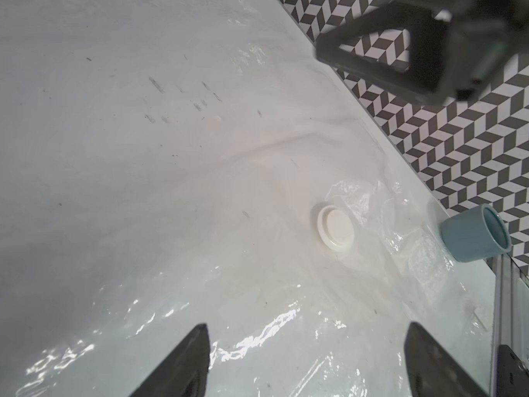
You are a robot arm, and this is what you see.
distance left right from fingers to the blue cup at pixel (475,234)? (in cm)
Just about 29.0 cm right.
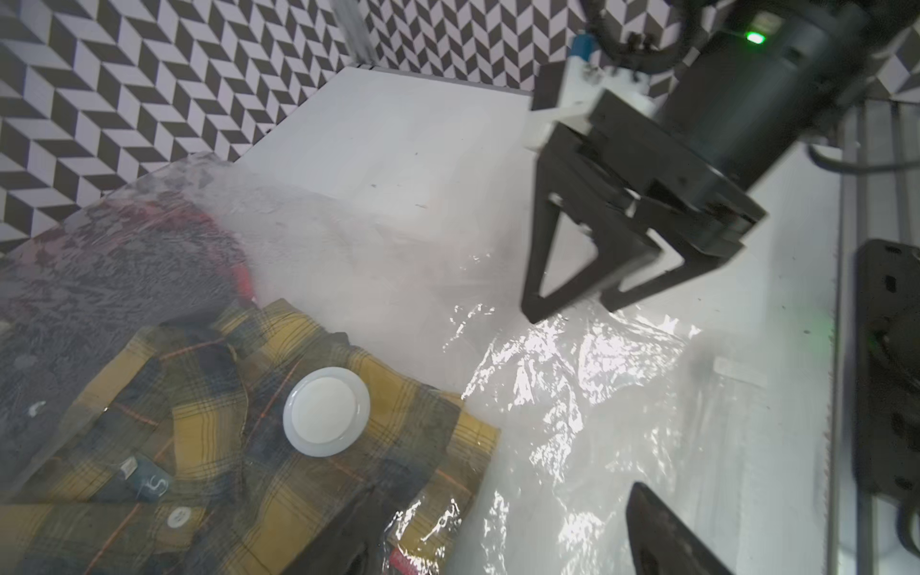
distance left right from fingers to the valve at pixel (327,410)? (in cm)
Just about 10.5 cm left.
